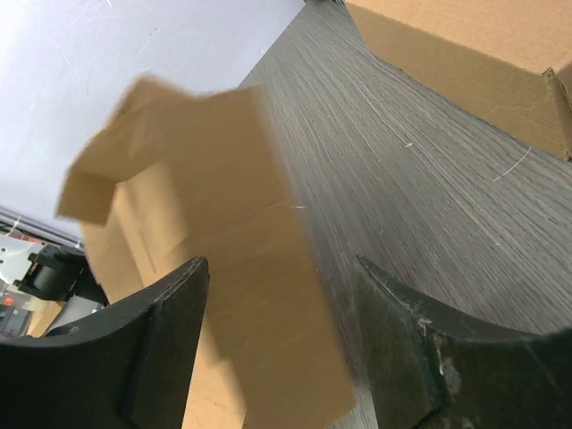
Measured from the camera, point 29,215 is 33.9 inches away.
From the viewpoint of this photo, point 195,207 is 5.7 inches away.
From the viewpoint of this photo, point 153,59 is 27.1 inches away.
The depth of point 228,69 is 28.4 inches.
